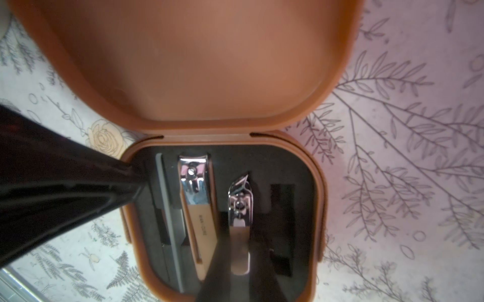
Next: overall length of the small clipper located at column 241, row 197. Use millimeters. 54 mm
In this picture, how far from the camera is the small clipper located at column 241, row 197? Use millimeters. 87 mm
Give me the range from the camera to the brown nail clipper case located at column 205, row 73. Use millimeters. 74 mm
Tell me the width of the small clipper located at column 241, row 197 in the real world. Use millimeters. 12 mm
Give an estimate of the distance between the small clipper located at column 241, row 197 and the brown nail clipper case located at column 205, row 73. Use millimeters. 58 mm
